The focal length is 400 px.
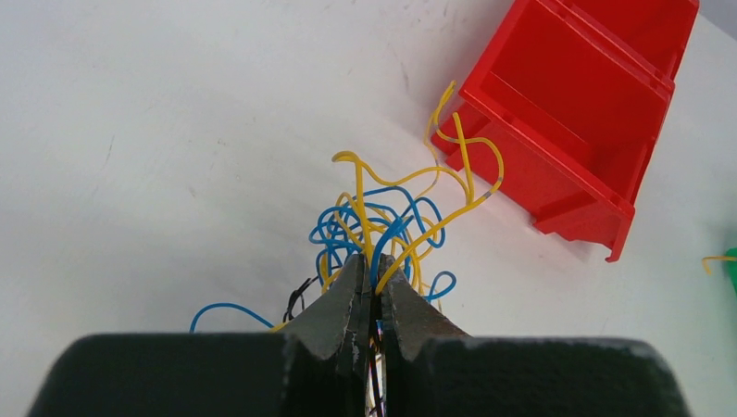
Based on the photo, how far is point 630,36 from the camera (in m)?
0.388

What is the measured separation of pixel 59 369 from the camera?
0.106 ft

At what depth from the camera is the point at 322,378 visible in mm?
46

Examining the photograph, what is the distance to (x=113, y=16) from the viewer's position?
0.290 m

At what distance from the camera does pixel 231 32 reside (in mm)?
310

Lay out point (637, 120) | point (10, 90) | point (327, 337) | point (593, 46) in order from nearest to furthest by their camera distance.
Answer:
point (327, 337) < point (10, 90) < point (593, 46) < point (637, 120)

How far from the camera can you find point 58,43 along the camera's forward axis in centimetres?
27.4

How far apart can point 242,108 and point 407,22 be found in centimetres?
16.9

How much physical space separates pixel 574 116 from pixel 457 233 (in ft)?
0.516

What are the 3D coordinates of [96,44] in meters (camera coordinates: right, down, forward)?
(-0.186, -0.112, 0.280)

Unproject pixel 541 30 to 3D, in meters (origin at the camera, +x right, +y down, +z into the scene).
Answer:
(0.133, -0.137, 0.304)

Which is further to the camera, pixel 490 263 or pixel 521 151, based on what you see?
pixel 490 263

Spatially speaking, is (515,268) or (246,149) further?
(515,268)

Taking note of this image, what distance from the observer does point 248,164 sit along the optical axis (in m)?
0.281

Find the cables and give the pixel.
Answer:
[380,216]

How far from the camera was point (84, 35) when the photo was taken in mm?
281

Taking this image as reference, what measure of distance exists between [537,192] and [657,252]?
15.7 centimetres

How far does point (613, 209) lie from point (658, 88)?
4.61 inches
